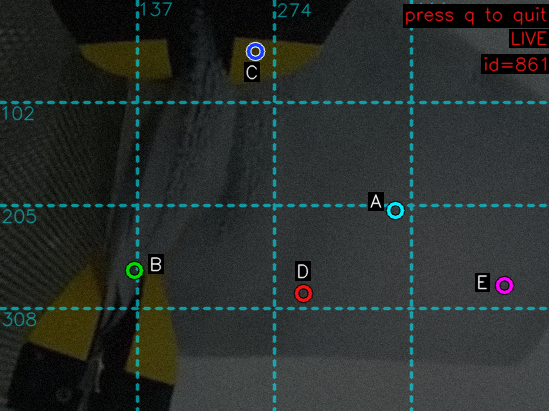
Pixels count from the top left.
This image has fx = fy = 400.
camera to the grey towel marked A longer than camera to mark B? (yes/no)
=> yes
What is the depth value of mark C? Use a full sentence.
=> Judging by eye, mark C is 0.096 metres from the camera.
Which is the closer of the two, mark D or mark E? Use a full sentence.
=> Measured from the camera, the closer of mark D and mark E is mark D.
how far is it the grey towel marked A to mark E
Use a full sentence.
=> A straight line from the grey towel marked A to mark E would be 0.139 metres long.
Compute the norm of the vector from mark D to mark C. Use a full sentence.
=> Going straight from mark D to mark C covers 0.143 metres.
